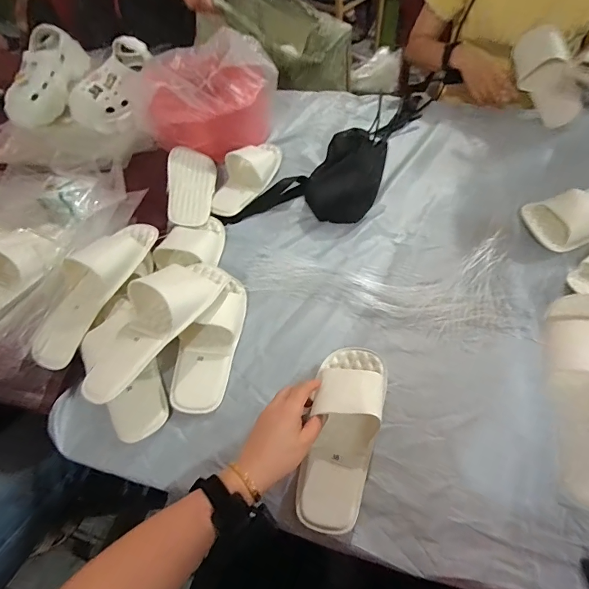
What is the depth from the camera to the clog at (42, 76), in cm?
92.0
